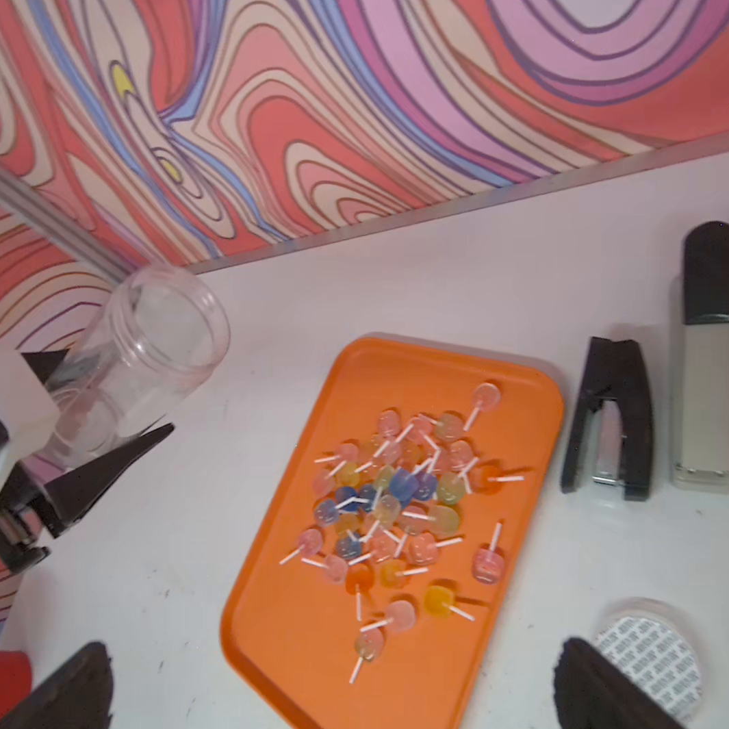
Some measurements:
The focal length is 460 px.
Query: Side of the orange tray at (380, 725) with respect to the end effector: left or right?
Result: right
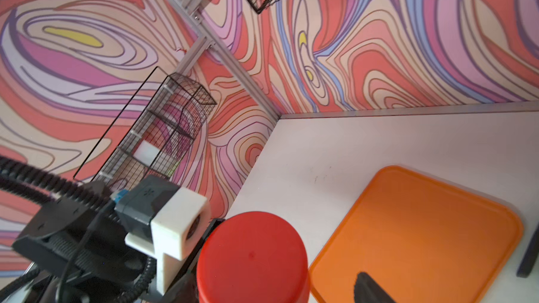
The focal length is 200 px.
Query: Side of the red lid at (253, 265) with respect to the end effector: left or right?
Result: left
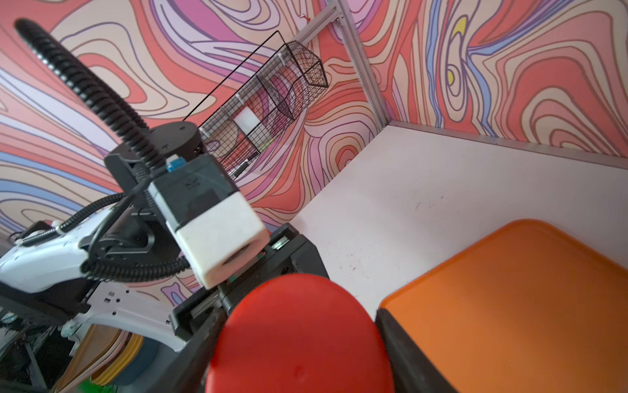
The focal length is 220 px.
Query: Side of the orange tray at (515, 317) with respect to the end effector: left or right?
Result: right
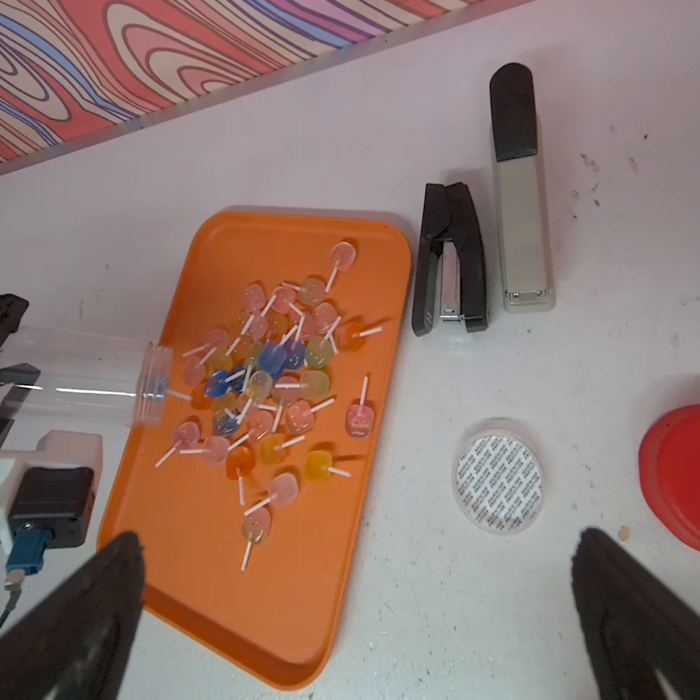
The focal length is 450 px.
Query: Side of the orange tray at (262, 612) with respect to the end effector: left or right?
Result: left
